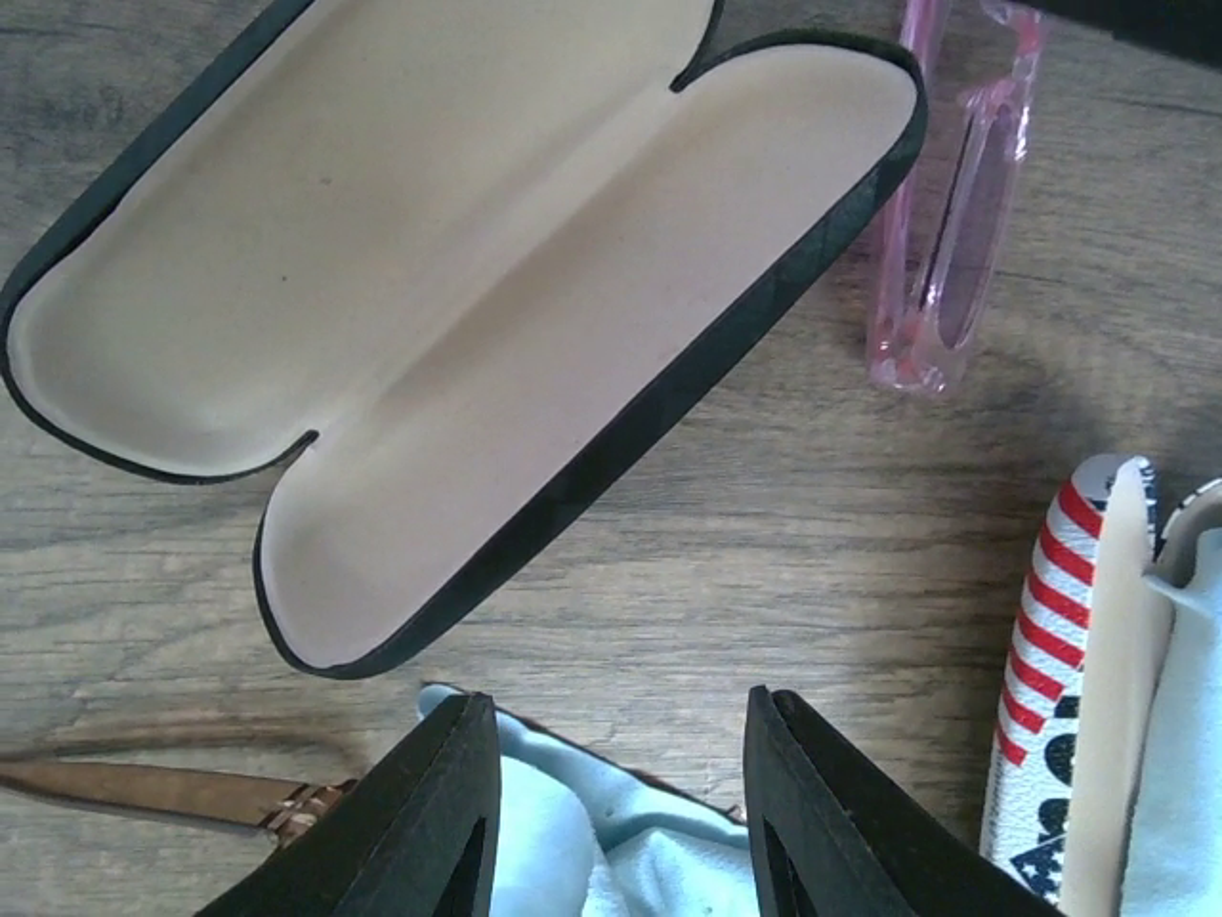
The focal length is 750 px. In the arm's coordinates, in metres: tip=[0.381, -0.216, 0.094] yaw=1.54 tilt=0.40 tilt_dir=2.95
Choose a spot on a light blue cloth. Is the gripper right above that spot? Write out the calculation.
Light blue cloth: pixel (592, 845)
Where the gripper would land: (598, 594)
Gap right in the image ≈ -0.002 m
Gap up in the image ≈ -0.053 m
Image right, in the arm's axes = (cos(yaw), sin(yaw)) = (cos(1.54), sin(1.54)) = (0.031, 1.000)
Image up, in the arm's axes = (-sin(yaw), cos(yaw)) = (-1.000, 0.031)
Move = gap right × image right + gap up × image up = -0.002 × (0.031, 1.000) + (-0.053) × (-1.000, 0.031) = (0.053, -0.004) m
New position = tip + move = (0.381, -0.216) + (0.053, -0.004) = (0.434, -0.220) m
Distance to move = √(0.053² + (-0.004)²) = 0.053 m
Lined up (within 0.02 m)? 0.053 ≥ 0.02, so no
